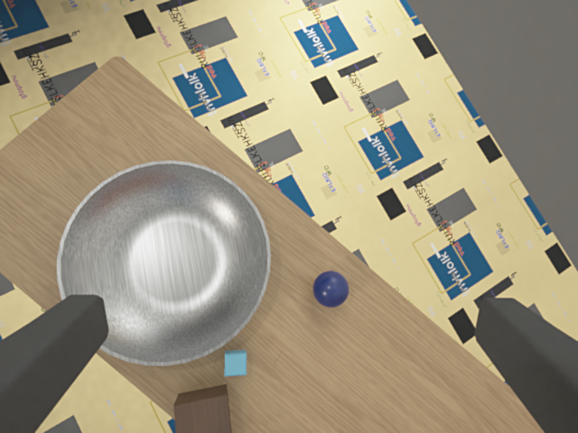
Query: Depth estimate for the cube located at [235, 363], please. Round it.
Result: Its depth is about 0.33 metres.
Query: Which is nearer in depth, the block located at [203, 410] or the bowl located at [167, 260]?
Result: the block
Query: Let me know the depth of the ball located at [330, 289]. Round it.
Result: Its depth is about 0.34 metres.
Query: Estimate the distance from the camera to the spot at pixel [342, 265]. Round it.
Result: About 0.39 metres from the camera.
Query: How far apart are the cube located at [235, 363] and the ball located at [330, 289] in real space, point to point? Round it.
Result: The distance is about 0.11 metres.
Query: Work out how far the block located at [203, 410] is from the bowl located at [167, 260]. Round it.
Result: Approximately 0.14 metres.
Query: Give the depth of the spot at pixel [318, 136] relative to the camera. Round it.
Result: Somewhere near 0.41 metres.
Query: Tell me which of the spot at pixel [217, 57] and the spot at pixel [545, 332] sits nearer to the lens.
Result: The spot at pixel [545, 332], I think.
